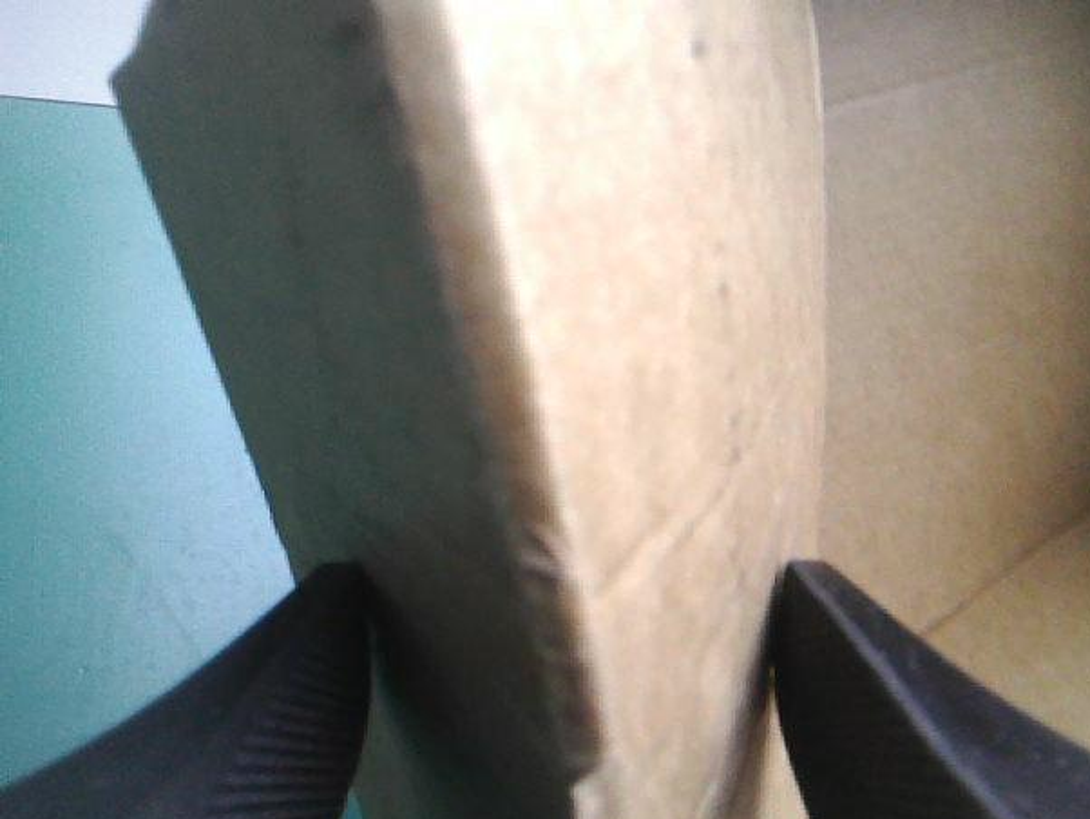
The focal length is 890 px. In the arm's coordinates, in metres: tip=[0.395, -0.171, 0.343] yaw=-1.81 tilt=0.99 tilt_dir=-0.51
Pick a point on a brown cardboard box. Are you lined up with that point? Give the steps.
Brown cardboard box: pixel (500, 245)
Going straight down, the gripper lands at: (584, 625)
Offset right in the picture ≈ -0.031 m
Offset up in the picture ≈ 0.008 m
Picture right, in the arm's axes = (cos(yaw), sin(yaw)) = (cos(-1.81), sin(-1.81)) = (-0.237, -0.972)
Picture up, in the arm's axes = (-sin(yaw), cos(yaw)) = (0.972, -0.237)
Move = offset right · picture right + offset up · picture up = -0.031 · (-0.237, -0.972) + 0.008 · (0.972, -0.237) = (0.015, 0.028) m
Target = tip + move = (0.395, -0.171) + (0.015, 0.028) = (0.410, -0.143) m
Distance to move = √(0.015² + 0.028²) = 0.032 m
Lined up (within 0.02 m)? 0.032 ≥ 0.02, so no
